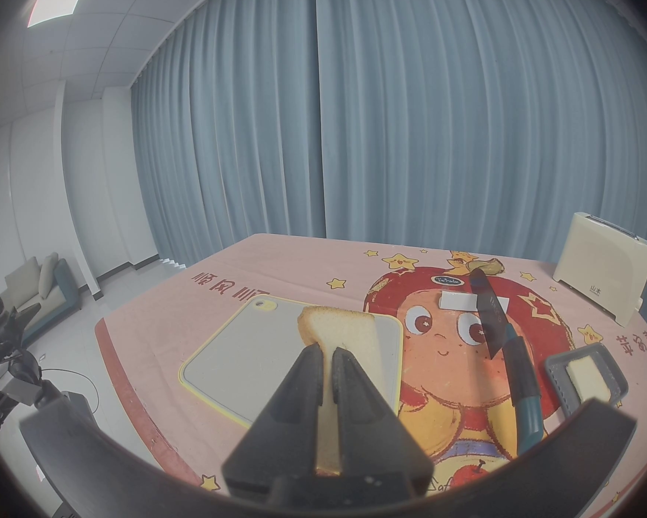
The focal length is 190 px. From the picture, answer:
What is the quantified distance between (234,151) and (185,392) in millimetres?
1422

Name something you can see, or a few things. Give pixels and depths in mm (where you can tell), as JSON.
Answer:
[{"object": "bread slice", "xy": [340, 329], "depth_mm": 99}, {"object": "small grey-rimmed tray", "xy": [555, 377]}]

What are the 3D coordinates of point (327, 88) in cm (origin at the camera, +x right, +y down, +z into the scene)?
(1.7, -86.4, 76.9)

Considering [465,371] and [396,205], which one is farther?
[396,205]

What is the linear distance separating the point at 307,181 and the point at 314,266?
2.436ft

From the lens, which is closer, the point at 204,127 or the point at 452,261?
the point at 452,261

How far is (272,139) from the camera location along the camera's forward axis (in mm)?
1038

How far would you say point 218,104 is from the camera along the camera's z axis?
3.464 feet

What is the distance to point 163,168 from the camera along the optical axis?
1.627 metres

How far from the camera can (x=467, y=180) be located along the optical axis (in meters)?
0.725

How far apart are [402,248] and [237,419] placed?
491 mm

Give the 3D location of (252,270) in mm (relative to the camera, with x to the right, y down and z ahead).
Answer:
(-170, 29, 445)

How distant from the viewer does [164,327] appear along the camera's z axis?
26.9 cm

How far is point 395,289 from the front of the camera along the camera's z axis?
33.4 cm

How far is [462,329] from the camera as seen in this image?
228mm

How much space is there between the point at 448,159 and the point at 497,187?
11.01 inches

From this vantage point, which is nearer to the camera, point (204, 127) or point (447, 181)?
point (447, 181)

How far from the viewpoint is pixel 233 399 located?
0.171 m
